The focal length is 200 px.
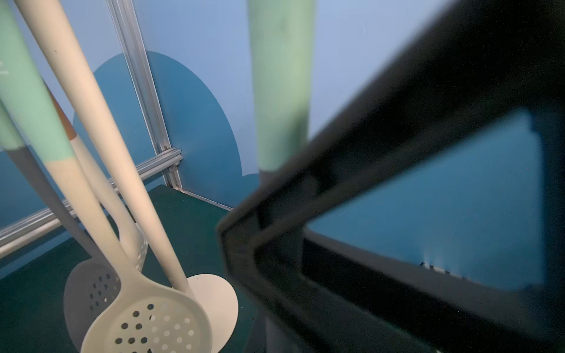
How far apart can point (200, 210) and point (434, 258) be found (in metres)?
0.537

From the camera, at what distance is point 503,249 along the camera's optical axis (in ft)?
1.151

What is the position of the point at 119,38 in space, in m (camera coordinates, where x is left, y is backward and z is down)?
(0.325, -0.406, -0.296)

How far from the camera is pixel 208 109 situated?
0.449 meters

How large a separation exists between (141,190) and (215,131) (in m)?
0.327

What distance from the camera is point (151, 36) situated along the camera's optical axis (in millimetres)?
407

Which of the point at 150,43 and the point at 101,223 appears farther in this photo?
the point at 150,43

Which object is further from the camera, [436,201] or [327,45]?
[436,201]

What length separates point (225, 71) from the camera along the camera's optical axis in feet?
1.282

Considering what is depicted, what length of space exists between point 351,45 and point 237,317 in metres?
0.434

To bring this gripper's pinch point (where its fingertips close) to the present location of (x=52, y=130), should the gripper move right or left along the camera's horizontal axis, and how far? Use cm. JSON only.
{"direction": "left", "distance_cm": 11.3}

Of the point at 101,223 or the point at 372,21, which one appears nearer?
the point at 101,223

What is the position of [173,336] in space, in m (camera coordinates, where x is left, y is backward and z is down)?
(0.096, -0.181, 0.124)

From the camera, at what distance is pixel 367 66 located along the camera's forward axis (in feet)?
0.972

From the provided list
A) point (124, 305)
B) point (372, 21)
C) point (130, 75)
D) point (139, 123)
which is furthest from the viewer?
point (139, 123)

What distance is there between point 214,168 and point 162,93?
203 mm

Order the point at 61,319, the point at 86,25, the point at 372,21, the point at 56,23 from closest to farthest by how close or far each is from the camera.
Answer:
the point at 56,23 → the point at 372,21 → the point at 61,319 → the point at 86,25

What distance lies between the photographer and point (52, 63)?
11.5cm

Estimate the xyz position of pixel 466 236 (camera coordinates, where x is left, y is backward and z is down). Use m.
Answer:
(-0.348, -0.366, 0.077)

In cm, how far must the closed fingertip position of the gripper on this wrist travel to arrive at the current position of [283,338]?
2.7

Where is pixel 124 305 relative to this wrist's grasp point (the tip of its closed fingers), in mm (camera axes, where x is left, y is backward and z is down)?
(133, -74, 41)

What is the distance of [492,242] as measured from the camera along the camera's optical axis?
0.353 m

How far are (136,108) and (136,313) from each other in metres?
0.472

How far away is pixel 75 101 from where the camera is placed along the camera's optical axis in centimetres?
12.6

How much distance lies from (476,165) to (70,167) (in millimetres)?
467

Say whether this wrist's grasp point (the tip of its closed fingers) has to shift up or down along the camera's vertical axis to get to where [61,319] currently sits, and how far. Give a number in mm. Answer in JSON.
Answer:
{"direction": "down", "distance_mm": 132}

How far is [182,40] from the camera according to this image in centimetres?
38.6
